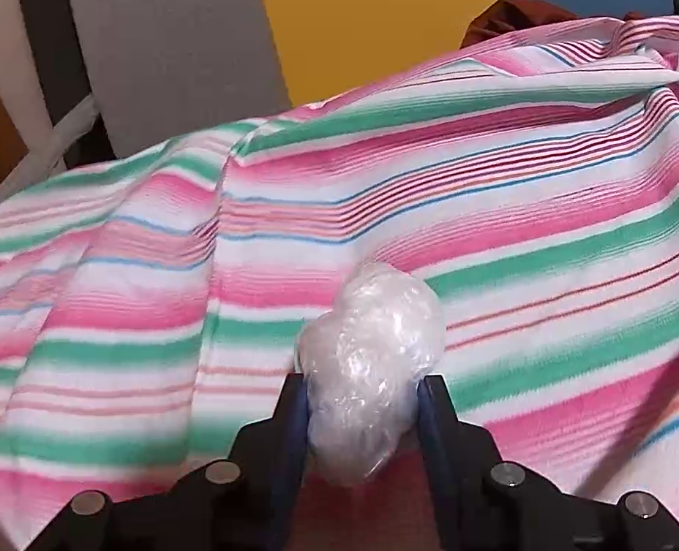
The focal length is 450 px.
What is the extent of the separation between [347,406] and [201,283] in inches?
4.04

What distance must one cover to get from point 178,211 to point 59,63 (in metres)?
0.847

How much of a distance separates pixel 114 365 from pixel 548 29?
340 millimetres

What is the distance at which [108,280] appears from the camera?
0.198 meters

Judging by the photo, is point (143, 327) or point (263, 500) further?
point (143, 327)

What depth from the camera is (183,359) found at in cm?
16.1

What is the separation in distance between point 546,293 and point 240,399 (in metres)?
0.110

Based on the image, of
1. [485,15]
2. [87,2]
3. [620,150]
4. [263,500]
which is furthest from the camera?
[87,2]

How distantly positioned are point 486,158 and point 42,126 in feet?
4.278

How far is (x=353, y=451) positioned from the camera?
11.1 centimetres

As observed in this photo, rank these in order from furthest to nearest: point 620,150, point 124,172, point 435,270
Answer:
point 124,172 → point 620,150 → point 435,270

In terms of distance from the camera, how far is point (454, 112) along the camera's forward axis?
0.738 feet

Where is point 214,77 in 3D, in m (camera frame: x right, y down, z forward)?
(-0.217, -0.338, 0.696)

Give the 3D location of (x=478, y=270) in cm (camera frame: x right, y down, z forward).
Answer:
(5.1, -0.2, 16.1)

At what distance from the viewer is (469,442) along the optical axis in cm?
8.8

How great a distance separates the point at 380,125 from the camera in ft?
0.764

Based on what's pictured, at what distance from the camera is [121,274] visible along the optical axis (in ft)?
0.661

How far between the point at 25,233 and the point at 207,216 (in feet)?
0.613

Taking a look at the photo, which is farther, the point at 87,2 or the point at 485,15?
the point at 87,2

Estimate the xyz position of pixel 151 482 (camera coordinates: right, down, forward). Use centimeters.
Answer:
(-6.2, 6.8, 12.7)

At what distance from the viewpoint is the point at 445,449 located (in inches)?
3.40

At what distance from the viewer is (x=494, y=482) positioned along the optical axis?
73 mm
